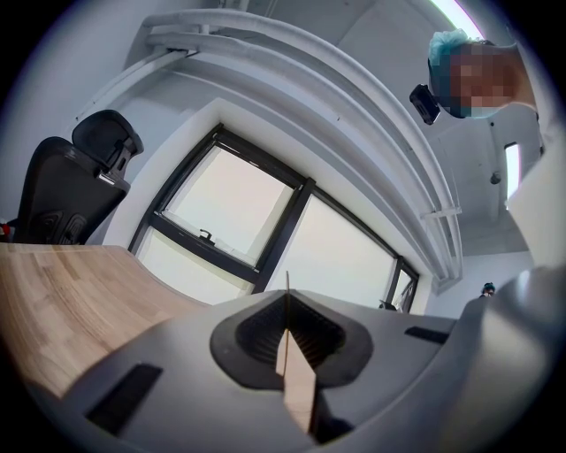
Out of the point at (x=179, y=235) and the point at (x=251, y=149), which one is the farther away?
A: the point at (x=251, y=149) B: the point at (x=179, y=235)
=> A: the point at (x=251, y=149)
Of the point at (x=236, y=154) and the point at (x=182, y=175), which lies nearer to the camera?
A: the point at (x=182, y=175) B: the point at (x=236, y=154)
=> A: the point at (x=182, y=175)
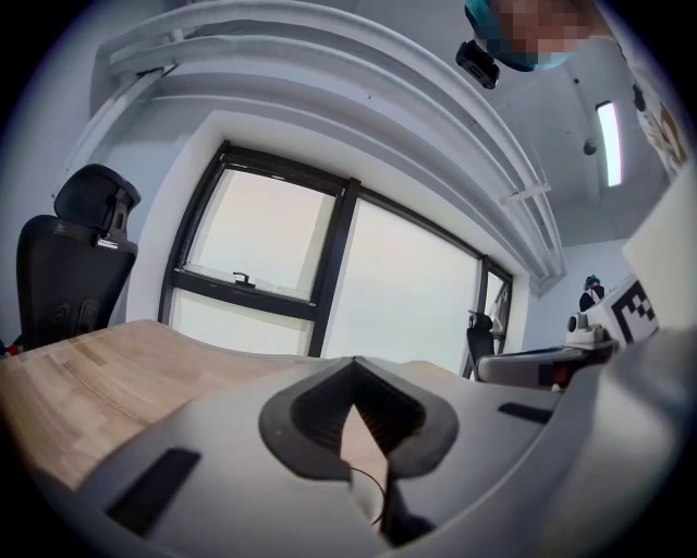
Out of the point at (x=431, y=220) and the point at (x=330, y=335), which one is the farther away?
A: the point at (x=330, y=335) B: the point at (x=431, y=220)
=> B: the point at (x=431, y=220)
